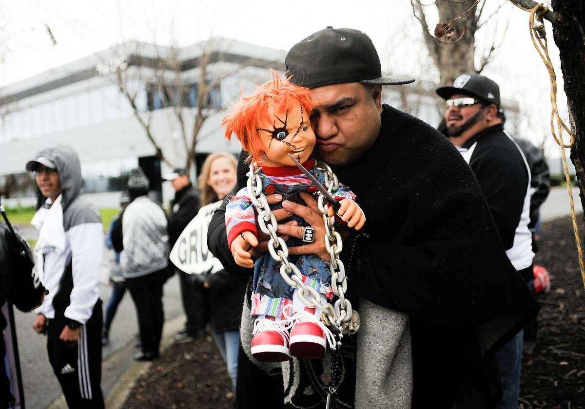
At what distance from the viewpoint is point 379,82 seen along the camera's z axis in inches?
66.8

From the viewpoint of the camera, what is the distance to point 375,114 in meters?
1.74

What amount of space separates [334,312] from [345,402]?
534 mm

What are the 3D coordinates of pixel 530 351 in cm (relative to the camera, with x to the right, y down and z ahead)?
(233, 144, 421)

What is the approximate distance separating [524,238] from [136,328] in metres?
5.57

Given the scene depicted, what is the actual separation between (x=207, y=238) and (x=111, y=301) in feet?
15.0

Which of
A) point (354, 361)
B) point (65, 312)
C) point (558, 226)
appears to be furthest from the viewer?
point (558, 226)

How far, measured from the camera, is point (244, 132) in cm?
170

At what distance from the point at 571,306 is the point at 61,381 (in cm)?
555

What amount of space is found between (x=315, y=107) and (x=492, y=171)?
1699mm

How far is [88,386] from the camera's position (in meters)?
3.09

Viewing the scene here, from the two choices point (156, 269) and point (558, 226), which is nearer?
point (156, 269)

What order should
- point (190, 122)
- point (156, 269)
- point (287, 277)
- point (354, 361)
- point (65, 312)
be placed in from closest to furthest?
point (287, 277) < point (354, 361) < point (65, 312) < point (156, 269) < point (190, 122)

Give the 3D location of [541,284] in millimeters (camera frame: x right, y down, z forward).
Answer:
(2480, 799, 4289)

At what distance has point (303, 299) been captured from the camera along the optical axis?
5.03 feet

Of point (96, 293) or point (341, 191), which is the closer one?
point (341, 191)

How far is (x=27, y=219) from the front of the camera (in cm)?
2308

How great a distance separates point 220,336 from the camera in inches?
154

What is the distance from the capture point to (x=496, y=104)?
335 cm

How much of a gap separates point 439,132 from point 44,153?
9.40ft

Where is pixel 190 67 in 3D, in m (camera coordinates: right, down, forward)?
(-2.81, -3.78, 11.89)

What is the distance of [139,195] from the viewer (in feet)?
17.8

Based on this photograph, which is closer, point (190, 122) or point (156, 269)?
point (156, 269)
